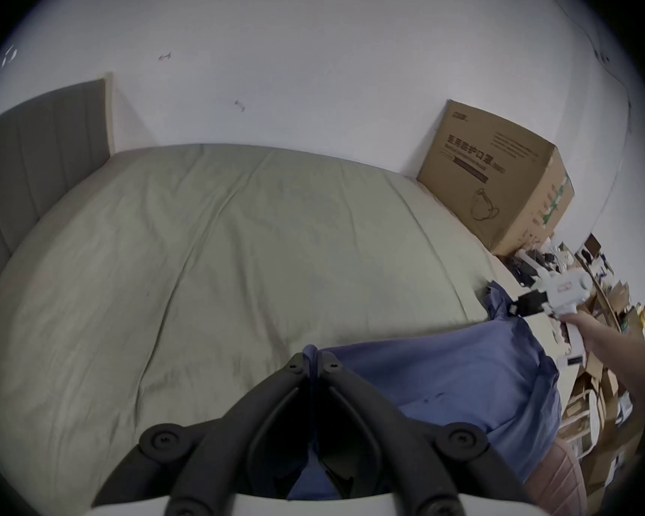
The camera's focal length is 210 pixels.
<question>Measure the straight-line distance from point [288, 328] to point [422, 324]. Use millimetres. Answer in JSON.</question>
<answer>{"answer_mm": 207}</answer>
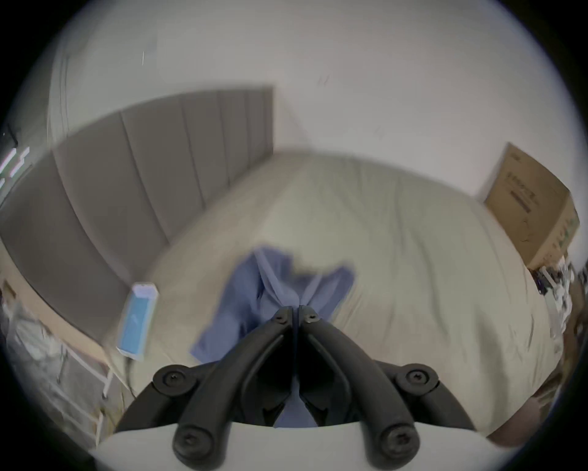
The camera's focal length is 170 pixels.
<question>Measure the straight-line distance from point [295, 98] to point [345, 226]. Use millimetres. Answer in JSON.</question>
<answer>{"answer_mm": 789}</answer>
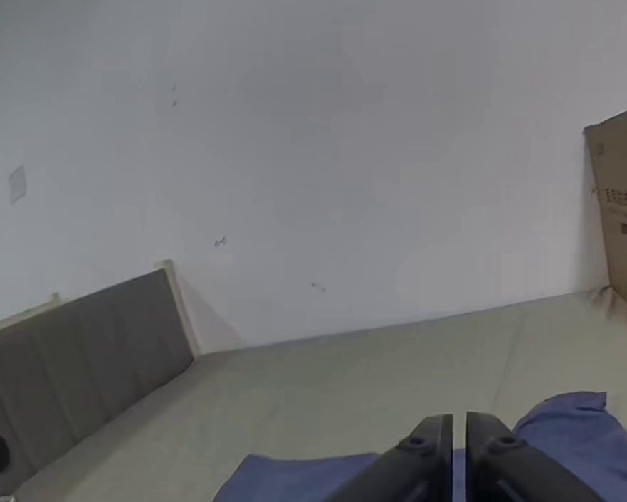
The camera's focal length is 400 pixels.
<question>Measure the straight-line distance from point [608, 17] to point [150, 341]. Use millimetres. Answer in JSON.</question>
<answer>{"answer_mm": 1839}</answer>
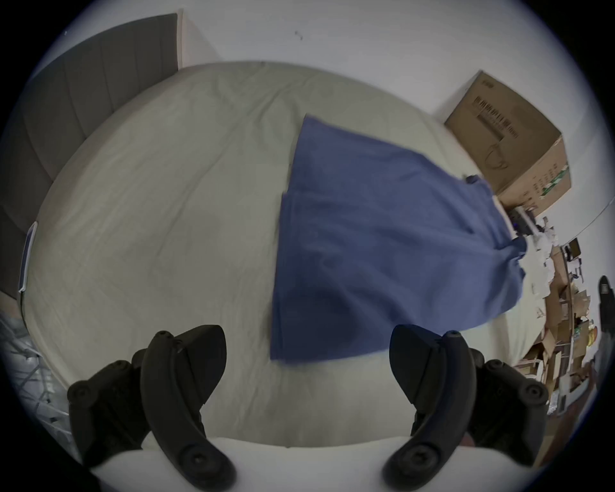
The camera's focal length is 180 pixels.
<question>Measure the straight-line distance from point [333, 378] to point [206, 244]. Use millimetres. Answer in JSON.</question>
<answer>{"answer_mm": 168}</answer>
